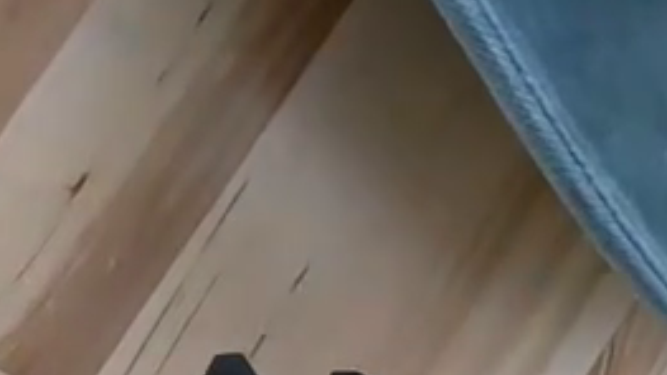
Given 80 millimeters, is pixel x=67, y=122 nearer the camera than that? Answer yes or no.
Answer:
no
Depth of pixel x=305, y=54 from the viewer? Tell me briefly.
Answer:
Pixel x=305, y=54 has a depth from the camera of 177 millimeters.
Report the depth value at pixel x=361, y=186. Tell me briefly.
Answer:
From where the picture was taken, pixel x=361, y=186 is about 176 millimeters away.
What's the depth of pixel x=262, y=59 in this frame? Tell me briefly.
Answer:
The depth of pixel x=262, y=59 is 175 millimeters.
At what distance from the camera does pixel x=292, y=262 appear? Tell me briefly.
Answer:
Measured from the camera, pixel x=292, y=262 is 172 millimeters away.
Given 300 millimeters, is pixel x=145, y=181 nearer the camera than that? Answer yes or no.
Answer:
yes
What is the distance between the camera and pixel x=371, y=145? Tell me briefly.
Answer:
The distance between the lens and pixel x=371, y=145 is 177 millimeters.
